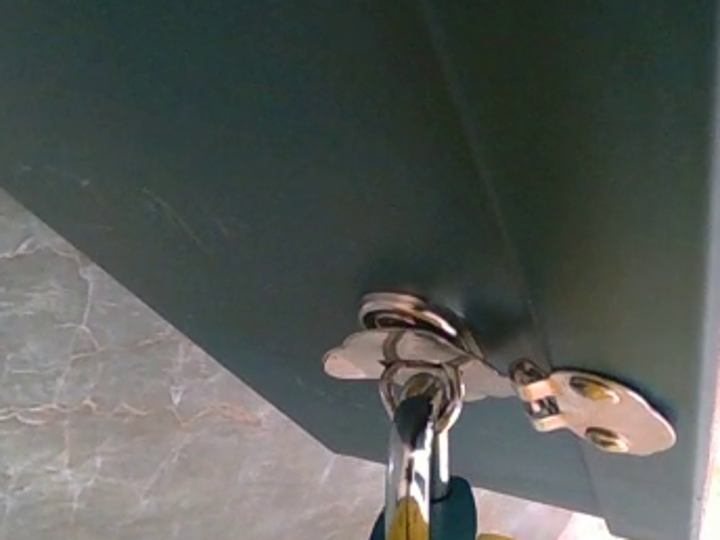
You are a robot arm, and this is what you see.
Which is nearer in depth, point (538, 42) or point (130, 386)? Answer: It looks like point (538, 42) is nearer.
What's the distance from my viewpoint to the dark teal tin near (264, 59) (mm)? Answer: Close to 61mm.
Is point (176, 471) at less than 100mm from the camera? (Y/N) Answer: N
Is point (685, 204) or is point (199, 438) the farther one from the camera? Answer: Point (199, 438) lies farther out.
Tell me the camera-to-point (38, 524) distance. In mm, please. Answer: It's about 186mm away.
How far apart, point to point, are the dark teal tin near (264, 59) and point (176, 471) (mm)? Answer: roughly 173mm
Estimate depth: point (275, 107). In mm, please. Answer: It's about 65mm away.
